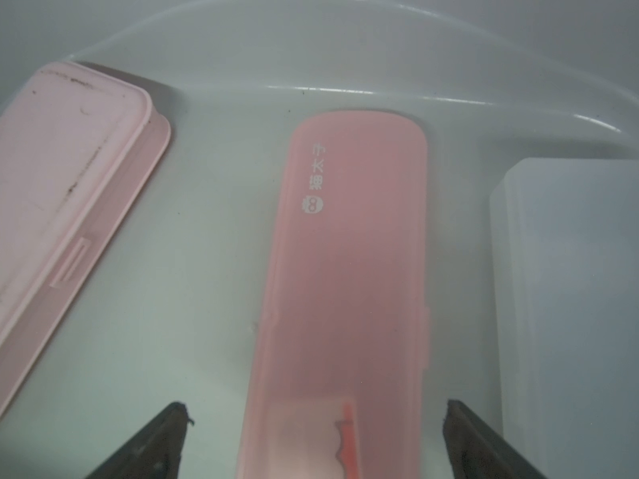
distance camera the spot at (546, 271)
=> 0.125 m
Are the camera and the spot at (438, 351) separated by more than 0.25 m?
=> no
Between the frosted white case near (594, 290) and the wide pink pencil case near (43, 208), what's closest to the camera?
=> the frosted white case
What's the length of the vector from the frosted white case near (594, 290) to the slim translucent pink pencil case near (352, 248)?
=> 0.109 m
